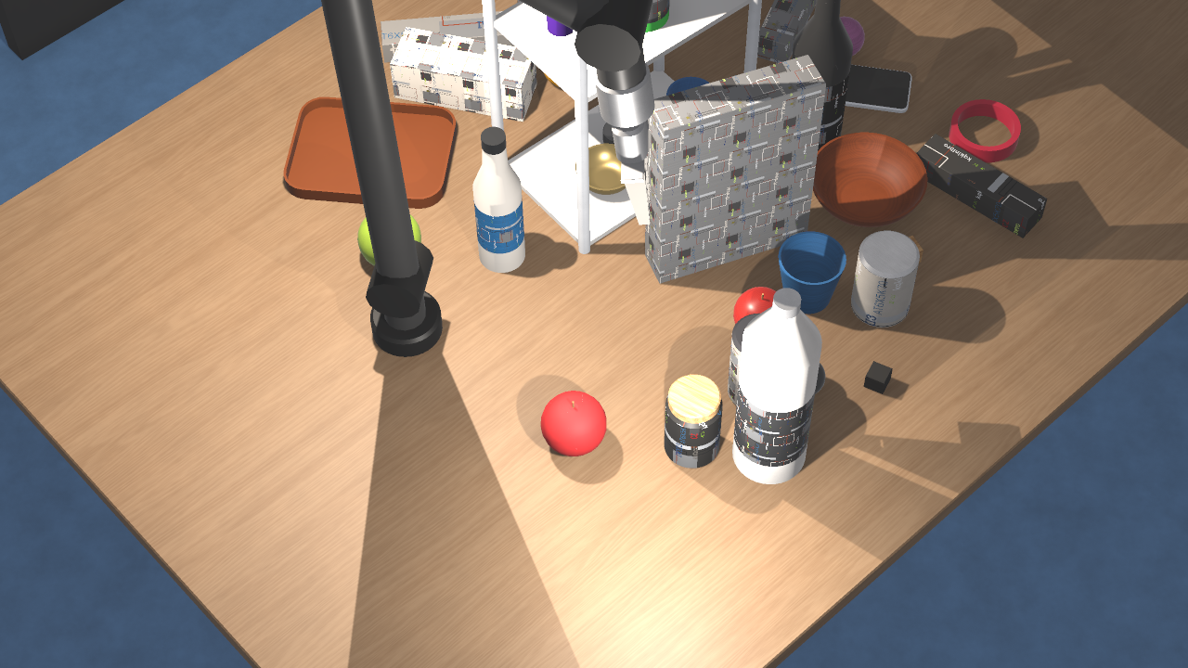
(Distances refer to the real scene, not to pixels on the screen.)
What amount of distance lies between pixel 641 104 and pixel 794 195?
480 mm

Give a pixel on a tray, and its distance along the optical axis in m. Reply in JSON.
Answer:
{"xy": [331, 158], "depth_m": 2.635}

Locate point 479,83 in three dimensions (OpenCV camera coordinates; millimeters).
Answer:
(-154, -336, 2633)

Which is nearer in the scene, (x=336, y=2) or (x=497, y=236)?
(x=336, y=2)

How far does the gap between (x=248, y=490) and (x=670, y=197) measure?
2.022 feet

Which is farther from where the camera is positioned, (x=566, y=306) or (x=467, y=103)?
(x=467, y=103)

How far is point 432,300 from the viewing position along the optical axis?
245.6 centimetres

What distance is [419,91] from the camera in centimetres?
267.7

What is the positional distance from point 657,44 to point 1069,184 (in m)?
0.620

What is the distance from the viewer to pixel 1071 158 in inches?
103.44

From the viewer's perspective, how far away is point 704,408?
226.4 cm

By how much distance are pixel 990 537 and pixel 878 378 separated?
0.778 m

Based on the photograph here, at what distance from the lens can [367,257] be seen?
8.183 ft

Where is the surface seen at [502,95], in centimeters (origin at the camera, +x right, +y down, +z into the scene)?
(-12.3, -32.1, 263.9)

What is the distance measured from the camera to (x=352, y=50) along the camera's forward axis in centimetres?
202.9

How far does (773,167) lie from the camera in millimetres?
2405

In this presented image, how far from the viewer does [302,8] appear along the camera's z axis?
3.758 metres

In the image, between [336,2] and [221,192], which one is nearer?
[336,2]

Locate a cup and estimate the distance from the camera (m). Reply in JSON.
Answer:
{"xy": [811, 268], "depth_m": 2.499}
